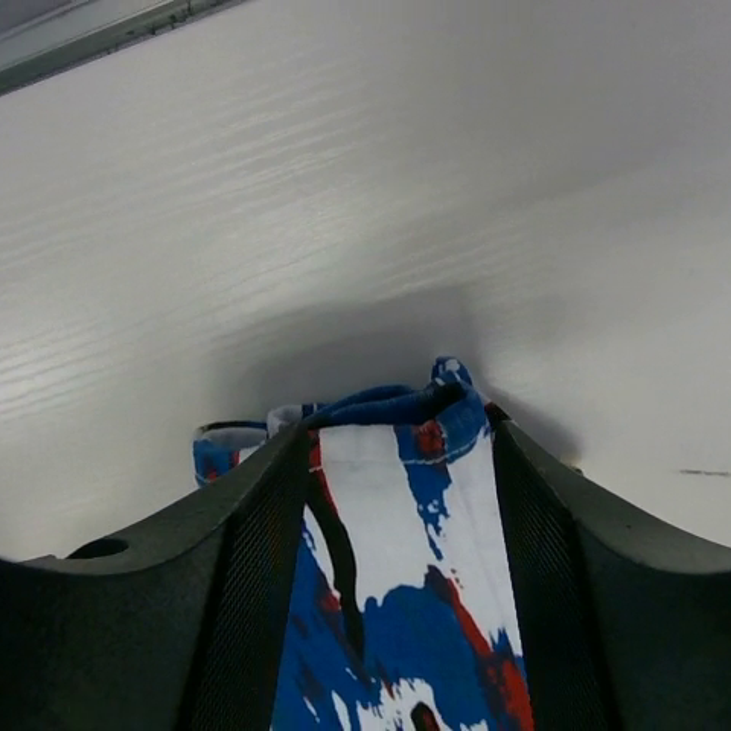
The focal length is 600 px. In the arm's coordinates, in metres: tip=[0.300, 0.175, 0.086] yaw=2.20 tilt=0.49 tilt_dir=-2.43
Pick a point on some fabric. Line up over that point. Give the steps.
Fabric: at (402, 631)
Where the gripper would land: (410, 342)
Error right in the image ≈ -0.003 m
Error up in the image ≈ -0.123 m
Image right, in the arm's axes = (cos(yaw), sin(yaw)) = (cos(2.20), sin(2.20)) = (-0.589, 0.808)
Image up, in the arm's axes = (-sin(yaw), cos(yaw)) = (-0.808, -0.589)
Move = error right × image right + error up × image up = -0.003 × (-0.589, 0.808) + (-0.123) × (-0.808, -0.589) = (0.101, 0.070) m
New position = tip + move = (0.300, 0.175) + (0.101, 0.070) = (0.401, 0.245) m
Length of the move = √(0.101² + 0.070²) = 0.123 m
Lined up before moving (within 0.02 m)? 0.123 ≥ 0.02, so no
